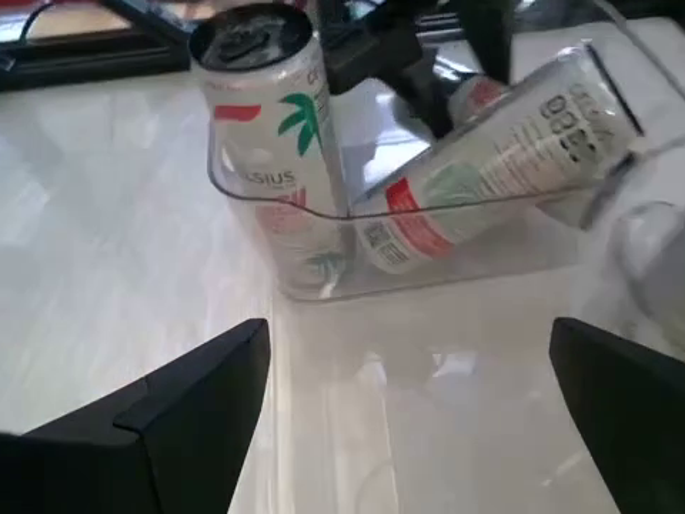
depth reading for the spot at pixel (311, 247) (cm)	27
the spot at pixel (307, 170) camera depth (cm)	23
the spot at pixel (625, 57) depth value (cm)	44
the spot at pixel (166, 401) to the spot at pixel (307, 170) dist (cm)	18
depth to the spot at pixel (166, 401) (cm)	7
distance from camera to the spot at pixel (417, 471) (cm)	24
camera range to the spot at pixel (570, 384) (cm)	9
